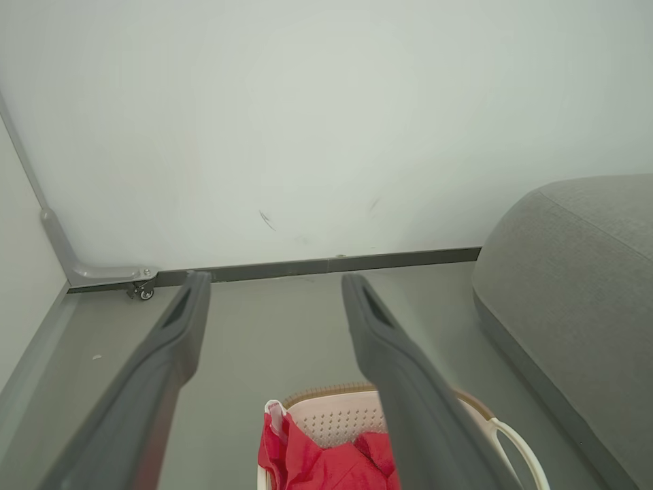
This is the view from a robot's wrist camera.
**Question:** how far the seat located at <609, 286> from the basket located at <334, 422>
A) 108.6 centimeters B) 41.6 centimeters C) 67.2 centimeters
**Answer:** B

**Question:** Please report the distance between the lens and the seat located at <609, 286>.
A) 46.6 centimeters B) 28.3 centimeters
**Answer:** A

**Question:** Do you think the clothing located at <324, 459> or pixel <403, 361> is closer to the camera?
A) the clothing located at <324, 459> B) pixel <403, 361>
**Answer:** B

